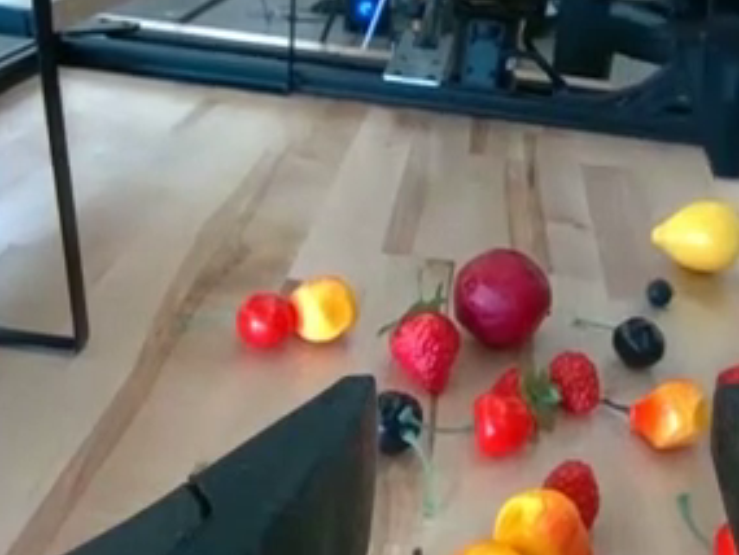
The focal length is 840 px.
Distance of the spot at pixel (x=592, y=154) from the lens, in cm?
65.5 centimeters
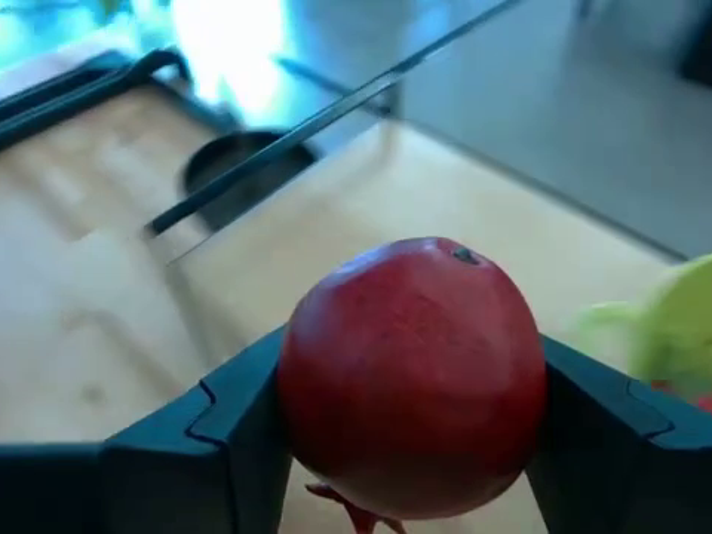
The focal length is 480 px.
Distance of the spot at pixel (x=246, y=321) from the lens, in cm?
25.7 centimeters
